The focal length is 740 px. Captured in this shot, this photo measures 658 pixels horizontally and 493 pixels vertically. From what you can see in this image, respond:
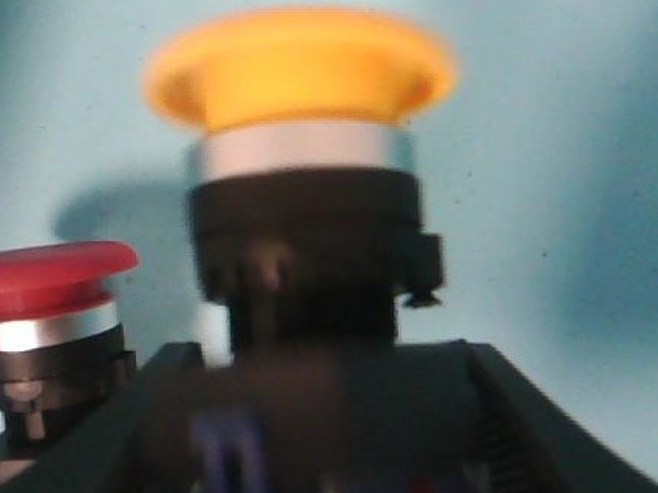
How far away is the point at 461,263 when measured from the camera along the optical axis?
0.194 meters

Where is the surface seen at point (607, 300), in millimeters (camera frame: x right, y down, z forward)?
(71, 14, 192)

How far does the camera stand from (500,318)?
19.4cm

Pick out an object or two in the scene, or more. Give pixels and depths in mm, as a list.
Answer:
- red button (39, 326): 152 mm
- box (631, 70): 189 mm

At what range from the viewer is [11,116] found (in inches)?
7.85

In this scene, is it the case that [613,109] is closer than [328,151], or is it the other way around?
[328,151]

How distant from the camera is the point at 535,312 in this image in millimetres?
193

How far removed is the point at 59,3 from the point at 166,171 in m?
0.053

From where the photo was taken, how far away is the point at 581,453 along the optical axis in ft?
0.275

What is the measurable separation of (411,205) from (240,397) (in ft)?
0.102

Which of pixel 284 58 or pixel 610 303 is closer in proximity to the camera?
pixel 284 58

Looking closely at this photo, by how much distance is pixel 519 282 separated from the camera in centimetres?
19.3

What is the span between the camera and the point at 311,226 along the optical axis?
0.280 ft

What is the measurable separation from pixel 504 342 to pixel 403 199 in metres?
0.113

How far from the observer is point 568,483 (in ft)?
0.253

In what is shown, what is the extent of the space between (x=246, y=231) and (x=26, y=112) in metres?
0.139

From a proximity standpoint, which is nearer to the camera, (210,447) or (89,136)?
(210,447)

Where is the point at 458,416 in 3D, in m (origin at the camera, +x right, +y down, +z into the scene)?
(0.015, 0.020, 0.087)
